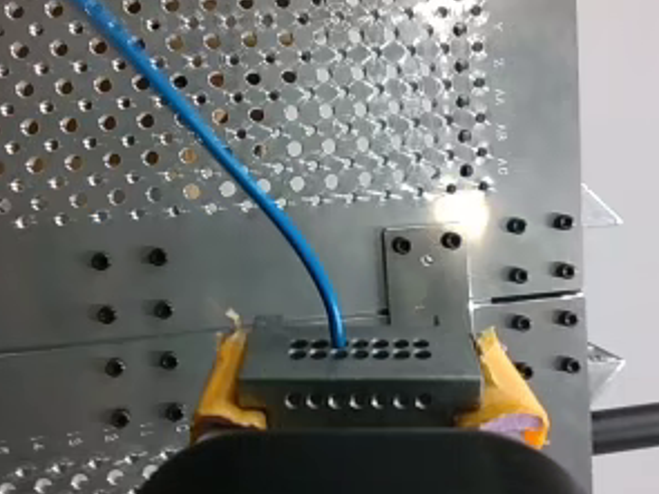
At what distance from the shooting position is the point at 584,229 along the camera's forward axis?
430 millimetres

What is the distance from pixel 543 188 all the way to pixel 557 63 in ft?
0.24

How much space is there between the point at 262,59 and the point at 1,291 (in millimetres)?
191

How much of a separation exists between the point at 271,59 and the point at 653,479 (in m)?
0.38

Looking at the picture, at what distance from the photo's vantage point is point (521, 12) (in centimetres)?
39.2

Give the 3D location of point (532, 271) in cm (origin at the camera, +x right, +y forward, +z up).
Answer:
(12.4, 40.8, -1.5)

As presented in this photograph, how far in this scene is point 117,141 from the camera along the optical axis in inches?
14.67

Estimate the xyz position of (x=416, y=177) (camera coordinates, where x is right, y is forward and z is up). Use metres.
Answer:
(0.051, 0.394, 0.041)

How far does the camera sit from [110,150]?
373 millimetres

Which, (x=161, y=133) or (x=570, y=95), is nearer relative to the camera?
(x=161, y=133)

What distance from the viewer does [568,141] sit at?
15.84 inches

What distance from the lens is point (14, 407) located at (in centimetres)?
38.0

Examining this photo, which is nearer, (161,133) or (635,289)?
(161,133)

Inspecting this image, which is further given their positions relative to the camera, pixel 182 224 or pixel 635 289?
pixel 635 289

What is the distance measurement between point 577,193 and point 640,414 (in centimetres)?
17.1

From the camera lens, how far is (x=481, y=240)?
1.319ft

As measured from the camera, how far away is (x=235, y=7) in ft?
1.22
